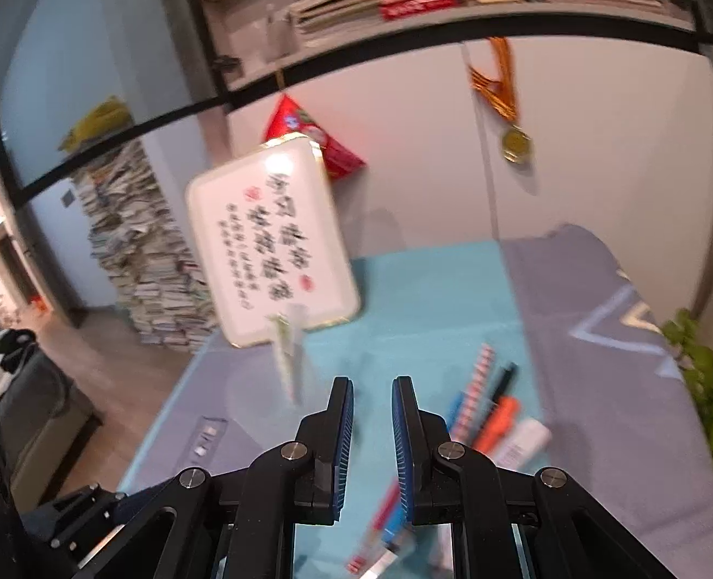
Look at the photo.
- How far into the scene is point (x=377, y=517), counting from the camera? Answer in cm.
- 20.5 centimeters
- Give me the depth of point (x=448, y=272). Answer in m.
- 0.435 meters
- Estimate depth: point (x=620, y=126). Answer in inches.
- 15.9 inches
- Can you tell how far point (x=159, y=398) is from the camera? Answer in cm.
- 121.0 centimeters
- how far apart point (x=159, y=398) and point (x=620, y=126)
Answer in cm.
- 171.9 centimeters
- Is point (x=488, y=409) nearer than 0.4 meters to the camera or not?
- yes
